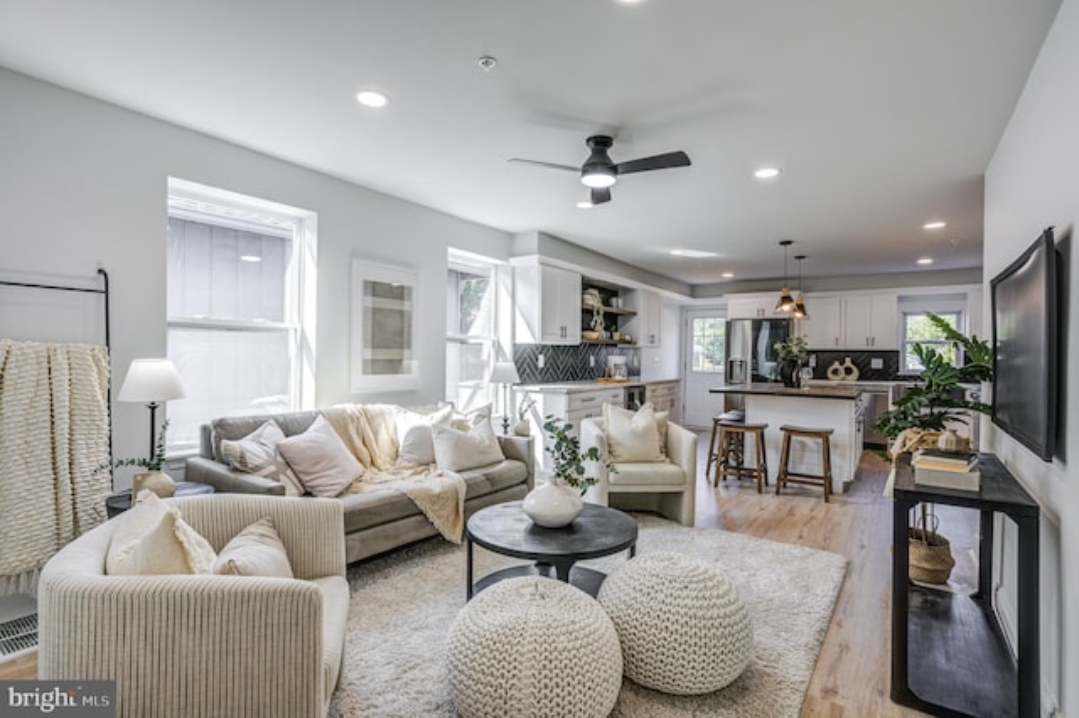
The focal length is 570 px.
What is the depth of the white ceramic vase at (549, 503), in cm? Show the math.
Opposite edges: (572, 486), (534, 524)
Physical size ≈ 24.9 cm
Apparent size = √((572 - 534)² + (524 - 486)²) = 54 px
Depth = focal length · physical size / apparent size = 570 · 24.9 / 54 = 262.8 cm
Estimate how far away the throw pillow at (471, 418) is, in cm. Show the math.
Opposite edges: (450, 423), (491, 413)
Physical size ≈ 31.6 cm
Apparent size = √((491 - 450)² + (423 - 413)²) = 42 px
Depth = focal length · physical size / apparent size = 570 · 31.6 / 42 = 428.9 cm
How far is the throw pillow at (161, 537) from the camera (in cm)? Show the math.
Opposite edges: (105, 556), (217, 556)
Physical size ≈ 31.2 cm
Apparent size = 217 - 105 = 112 px
Depth = focal length · physical size / apparent size = 570 · 31.2 / 112 = 158.8 cm
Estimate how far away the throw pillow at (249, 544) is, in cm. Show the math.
Opposite edges: (213, 567), (292, 568)
Physical size ≈ 25.3 cm
Apparent size = √((292 - 213)² + (568 - 567)²) = 79 px
Depth = focal length · physical size / apparent size = 570 · 25.3 / 79 = 182.5 cm
